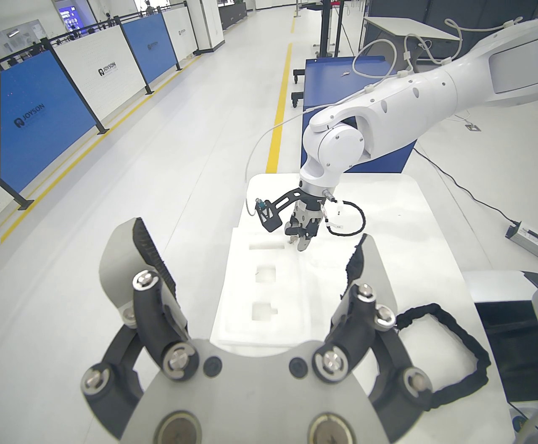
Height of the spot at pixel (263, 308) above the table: 30 mm.
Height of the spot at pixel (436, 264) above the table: 0 mm.
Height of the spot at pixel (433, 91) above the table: 376 mm.
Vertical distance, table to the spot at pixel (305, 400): 419 mm.
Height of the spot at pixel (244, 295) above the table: 32 mm.
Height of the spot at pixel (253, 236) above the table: 33 mm.
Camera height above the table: 491 mm.
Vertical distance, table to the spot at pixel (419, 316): 18 mm.
